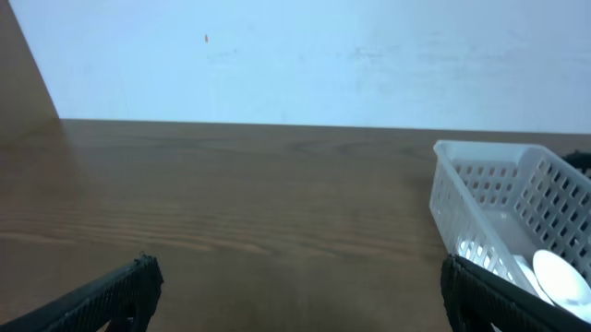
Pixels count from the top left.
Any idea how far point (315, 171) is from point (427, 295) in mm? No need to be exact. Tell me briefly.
roughly 238 mm
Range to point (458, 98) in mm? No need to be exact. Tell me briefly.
It's roughly 572 mm from the lens.
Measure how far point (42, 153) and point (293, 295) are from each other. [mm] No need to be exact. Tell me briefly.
approx 516 mm
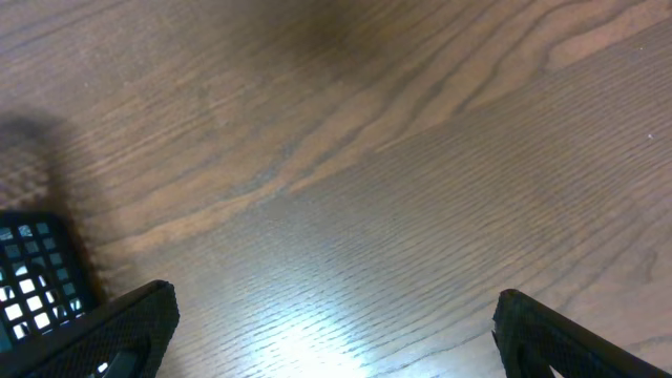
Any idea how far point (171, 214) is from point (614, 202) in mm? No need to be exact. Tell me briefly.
roughly 347 mm
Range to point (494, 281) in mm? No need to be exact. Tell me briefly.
It's roughly 264 mm from the lens.
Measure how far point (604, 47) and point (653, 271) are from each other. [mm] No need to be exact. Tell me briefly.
approx 176 mm
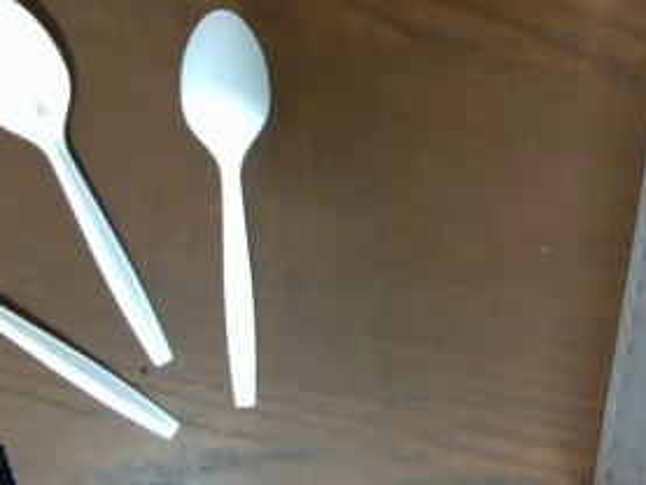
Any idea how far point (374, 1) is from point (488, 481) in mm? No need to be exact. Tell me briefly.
roughly 216 mm
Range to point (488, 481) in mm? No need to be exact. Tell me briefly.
It's roughly 328 mm from the lens.
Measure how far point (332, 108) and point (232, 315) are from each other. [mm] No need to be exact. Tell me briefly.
approx 99 mm
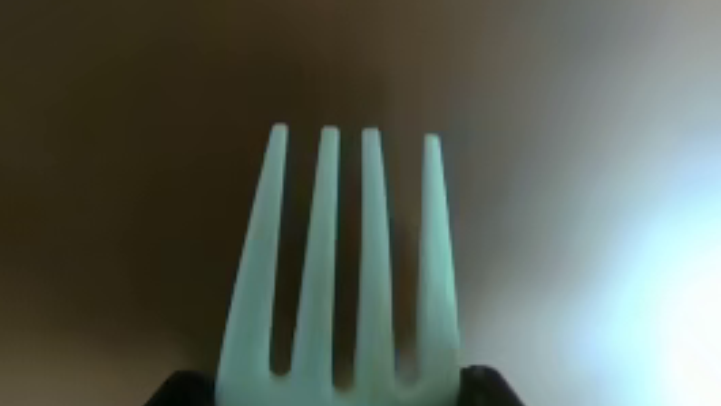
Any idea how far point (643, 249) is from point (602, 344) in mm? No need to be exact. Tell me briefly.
roughly 13 mm
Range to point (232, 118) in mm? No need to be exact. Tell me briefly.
It's roughly 104 mm from the lens.
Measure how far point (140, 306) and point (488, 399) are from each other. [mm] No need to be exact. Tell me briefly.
approx 48 mm
